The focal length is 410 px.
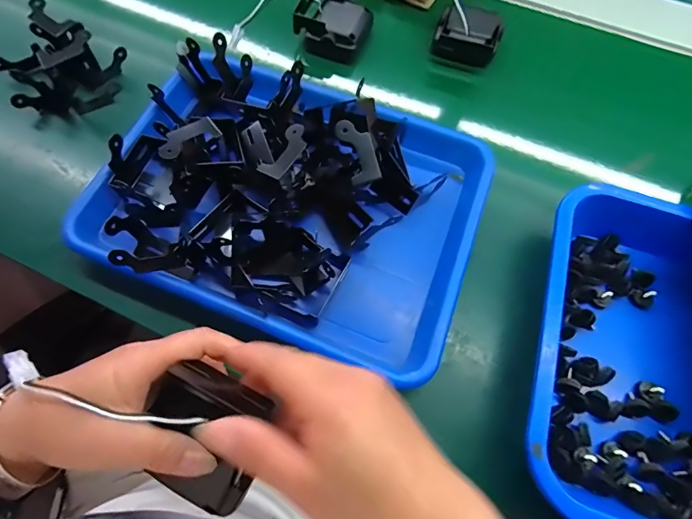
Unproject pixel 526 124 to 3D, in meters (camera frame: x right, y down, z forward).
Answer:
(0.440, -0.334, 1.050)

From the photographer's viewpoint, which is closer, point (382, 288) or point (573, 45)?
point (382, 288)

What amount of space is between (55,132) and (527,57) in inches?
38.40

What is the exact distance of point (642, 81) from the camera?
2.961 ft

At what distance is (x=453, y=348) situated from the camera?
34.7 cm

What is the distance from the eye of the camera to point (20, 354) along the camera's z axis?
0.770 ft

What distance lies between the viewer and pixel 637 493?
0.303 metres

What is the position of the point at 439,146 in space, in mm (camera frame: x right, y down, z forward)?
(90, -110, 406)

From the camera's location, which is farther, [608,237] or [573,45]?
[573,45]

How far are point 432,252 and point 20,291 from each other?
21.53 inches

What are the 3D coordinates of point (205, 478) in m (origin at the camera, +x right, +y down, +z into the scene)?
(-0.079, 0.122, 0.220)

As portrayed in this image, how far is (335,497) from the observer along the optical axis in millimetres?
174

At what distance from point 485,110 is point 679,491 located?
0.933 metres

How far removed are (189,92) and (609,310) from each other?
454 mm

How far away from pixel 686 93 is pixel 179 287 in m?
1.032

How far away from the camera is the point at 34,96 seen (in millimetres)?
388

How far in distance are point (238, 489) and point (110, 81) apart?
42.8 centimetres

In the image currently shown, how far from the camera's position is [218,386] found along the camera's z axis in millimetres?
236

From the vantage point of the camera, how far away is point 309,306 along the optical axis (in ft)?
1.137

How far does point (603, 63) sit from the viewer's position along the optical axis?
0.926m

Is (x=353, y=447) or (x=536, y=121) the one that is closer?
(x=353, y=447)

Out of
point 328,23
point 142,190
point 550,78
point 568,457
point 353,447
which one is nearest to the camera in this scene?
point 353,447

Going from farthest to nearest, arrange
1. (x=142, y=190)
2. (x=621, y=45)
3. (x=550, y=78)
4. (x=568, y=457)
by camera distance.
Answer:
(x=550, y=78) → (x=621, y=45) → (x=142, y=190) → (x=568, y=457)
